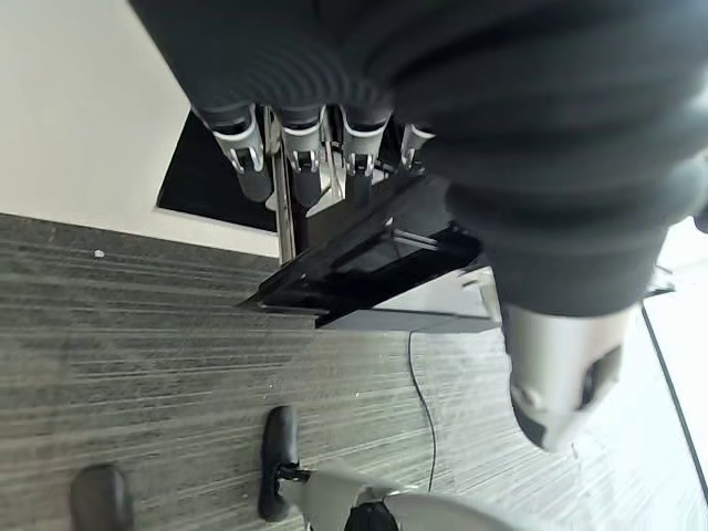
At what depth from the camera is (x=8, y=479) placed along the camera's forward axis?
45.1cm

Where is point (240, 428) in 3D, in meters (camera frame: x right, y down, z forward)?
(-0.220, 0.272, 0.645)

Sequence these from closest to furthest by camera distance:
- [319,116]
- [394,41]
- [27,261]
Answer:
[394,41], [319,116], [27,261]

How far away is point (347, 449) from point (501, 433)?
61.9 cm

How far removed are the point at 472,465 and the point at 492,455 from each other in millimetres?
106

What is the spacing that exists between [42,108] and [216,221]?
0.937 feet

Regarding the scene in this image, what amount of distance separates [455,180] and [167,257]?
699mm

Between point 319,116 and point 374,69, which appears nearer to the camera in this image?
point 374,69

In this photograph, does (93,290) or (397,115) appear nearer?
(397,115)

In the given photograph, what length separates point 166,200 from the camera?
1.857ft

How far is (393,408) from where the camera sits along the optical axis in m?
0.884

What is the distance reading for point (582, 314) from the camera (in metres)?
0.070

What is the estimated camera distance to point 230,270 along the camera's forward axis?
0.723 m

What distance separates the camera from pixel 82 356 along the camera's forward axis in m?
0.536

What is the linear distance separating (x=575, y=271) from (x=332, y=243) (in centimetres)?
18.4

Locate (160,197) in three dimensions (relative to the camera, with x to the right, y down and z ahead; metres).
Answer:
(-0.317, -0.137, 0.558)

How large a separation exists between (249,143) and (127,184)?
498mm

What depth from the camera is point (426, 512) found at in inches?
13.62

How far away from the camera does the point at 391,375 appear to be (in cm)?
91.2

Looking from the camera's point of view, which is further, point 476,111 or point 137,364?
point 137,364

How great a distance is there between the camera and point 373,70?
64 mm

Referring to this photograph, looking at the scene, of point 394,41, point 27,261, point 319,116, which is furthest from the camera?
point 27,261

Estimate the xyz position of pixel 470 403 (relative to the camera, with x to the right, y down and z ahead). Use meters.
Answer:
(0.350, 0.376, 1.077)
